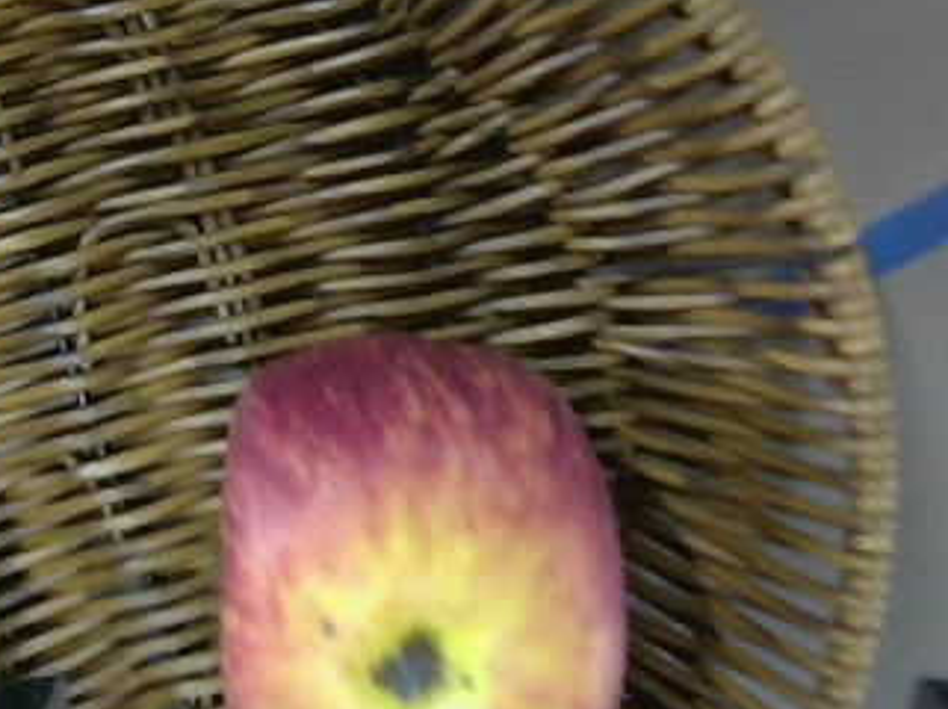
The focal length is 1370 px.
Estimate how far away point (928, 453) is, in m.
0.246
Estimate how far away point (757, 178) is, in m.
0.204
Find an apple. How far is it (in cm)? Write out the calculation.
Location: (426, 577)
Edges: (222, 589), (621, 589)
Size in pixels = 621 - 222 = 399 px
Real size ~ 5.0 cm
Depth = focal length * real size / size in pixels = 1370 * 5.0 / 399 = 17.2 cm
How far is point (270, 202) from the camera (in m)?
0.221
